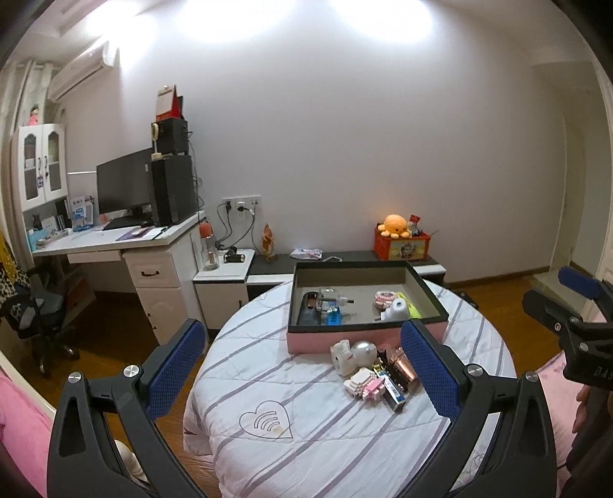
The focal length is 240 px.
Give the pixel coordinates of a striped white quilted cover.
(306, 413)

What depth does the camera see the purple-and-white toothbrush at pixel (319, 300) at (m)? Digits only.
Can't see any purple-and-white toothbrush.

